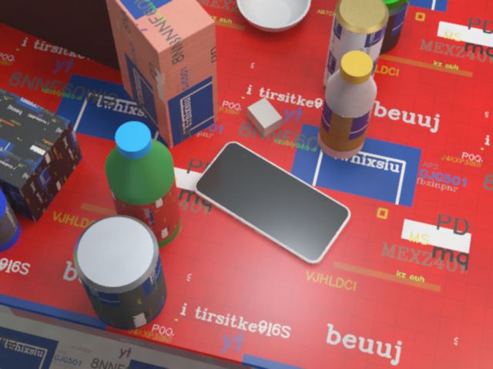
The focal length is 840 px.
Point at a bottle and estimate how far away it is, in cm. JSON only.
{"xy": [347, 106], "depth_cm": 81.5}
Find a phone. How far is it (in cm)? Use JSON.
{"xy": [273, 202], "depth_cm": 86.7}
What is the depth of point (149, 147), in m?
0.72
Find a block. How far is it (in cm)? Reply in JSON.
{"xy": [264, 117], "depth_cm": 90.5}
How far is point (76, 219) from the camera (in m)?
0.86
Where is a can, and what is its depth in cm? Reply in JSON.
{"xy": [121, 271], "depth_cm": 72.1}
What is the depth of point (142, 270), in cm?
72.1
